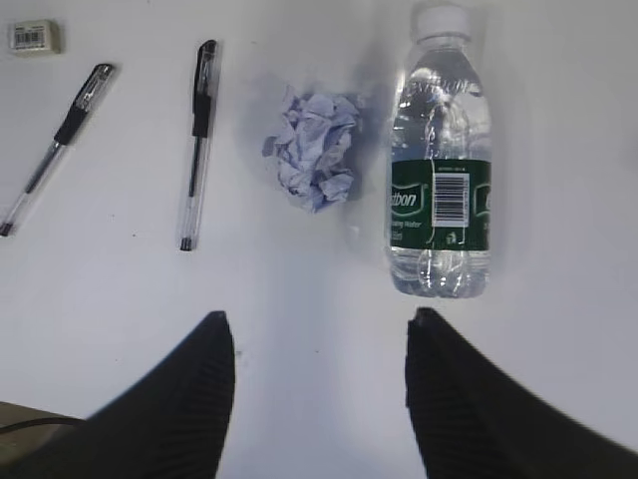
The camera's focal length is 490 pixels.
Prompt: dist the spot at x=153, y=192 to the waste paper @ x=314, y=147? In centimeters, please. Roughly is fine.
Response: 14 centimeters

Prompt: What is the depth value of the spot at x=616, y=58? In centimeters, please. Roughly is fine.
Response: 33 centimeters

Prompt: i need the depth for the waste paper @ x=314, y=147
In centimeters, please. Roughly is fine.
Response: 29 centimeters

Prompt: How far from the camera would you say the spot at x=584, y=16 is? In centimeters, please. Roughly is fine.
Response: 33 centimeters

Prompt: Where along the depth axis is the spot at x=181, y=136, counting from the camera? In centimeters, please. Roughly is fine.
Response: 36 centimeters

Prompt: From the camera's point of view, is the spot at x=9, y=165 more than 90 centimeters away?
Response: no

